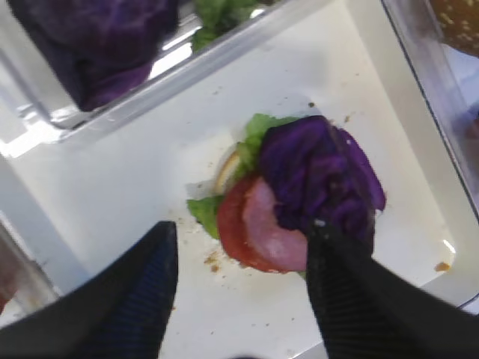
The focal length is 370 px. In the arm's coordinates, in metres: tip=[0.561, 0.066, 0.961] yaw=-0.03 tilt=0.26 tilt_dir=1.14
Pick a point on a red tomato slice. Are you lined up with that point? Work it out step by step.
Red tomato slice: at (233, 235)
Going straight down, the gripper lands at: (222, 186)
Error right in the image ≈ 0.005 m
Error up in the image ≈ -0.026 m
Image right, in the arm's axes = (cos(yaw), sin(yaw)) = (cos(-0.03), sin(-0.03)) = (1.000, -0.030)
Image up, in the arm's axes = (-sin(yaw), cos(yaw)) = (0.030, 1.000)
Move = error right · image right + error up · image up = 0.005 · (1.000, -0.030) + (-0.026) · (0.030, 1.000) = (0.004, -0.026) m
Target = tip + move = (0.561, 0.066) + (0.004, -0.026) = (0.565, 0.040) m
Length of the move = √(0.004² + (-0.026)²) = 0.026 m
Lined up (within 0.02 m)? 0.026 ≥ 0.02, so no
